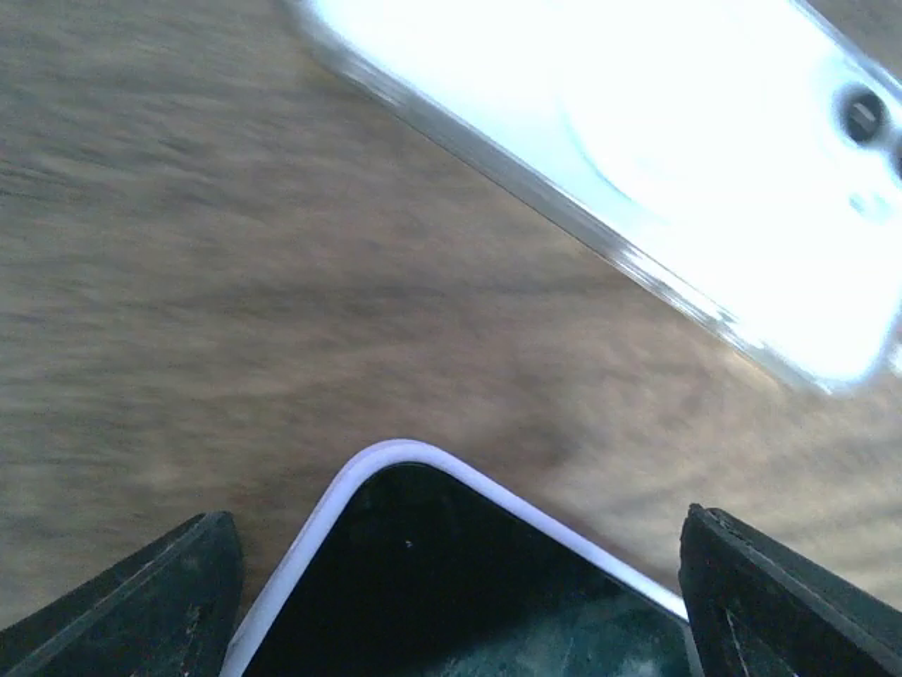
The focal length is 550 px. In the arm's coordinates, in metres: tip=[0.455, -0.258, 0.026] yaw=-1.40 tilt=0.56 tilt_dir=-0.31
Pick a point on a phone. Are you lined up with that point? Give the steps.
Phone: pixel (712, 141)
Spot straight below the gripper: (449, 533)
Error right in the image ≈ 0.057 m
Error up in the image ≈ 0.077 m
Image right, in the arm's axes = (cos(yaw), sin(yaw)) = (cos(-1.40), sin(-1.40)) = (0.170, -0.985)
Image up, in the arm's axes = (-sin(yaw), cos(yaw)) = (0.985, 0.170)
Move = error right × image right + error up × image up = 0.057 × (0.170, -0.985) + 0.077 × (0.985, 0.170) = (0.086, -0.043) m
New position = tip + move = (0.455, -0.258) + (0.086, -0.043) = (0.541, -0.301) m
Length of the move = √(0.086² + (-0.043)²) = 0.096 m
Lined up (within 0.02 m)? 0.096 ≥ 0.02, so no
